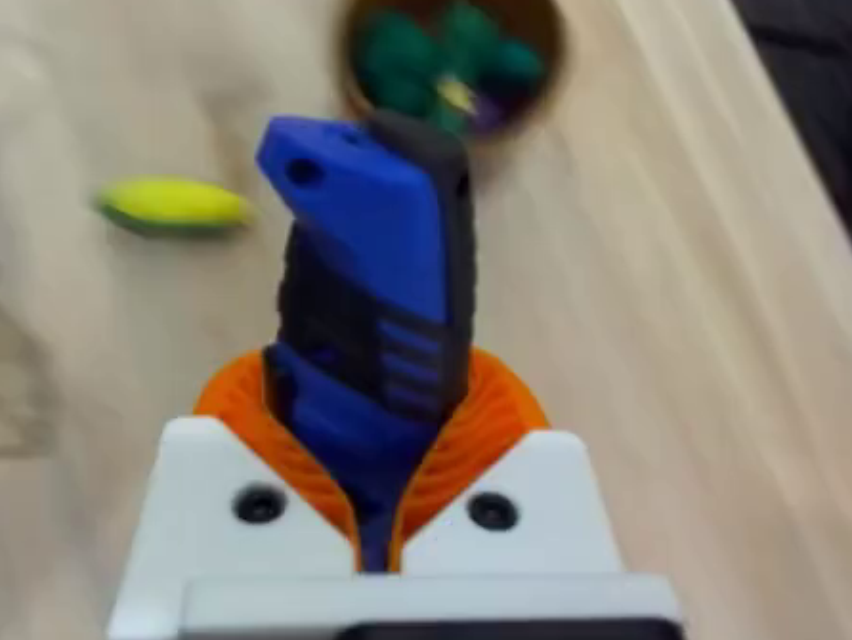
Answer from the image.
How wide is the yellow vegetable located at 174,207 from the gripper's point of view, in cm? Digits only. 3.7
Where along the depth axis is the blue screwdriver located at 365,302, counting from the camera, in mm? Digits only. 148
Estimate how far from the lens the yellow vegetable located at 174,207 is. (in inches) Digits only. 17.3
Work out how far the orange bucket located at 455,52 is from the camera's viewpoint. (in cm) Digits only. 46.2
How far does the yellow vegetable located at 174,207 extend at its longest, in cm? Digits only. 9.6
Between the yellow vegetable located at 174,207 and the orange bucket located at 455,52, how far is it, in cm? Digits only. 21.0
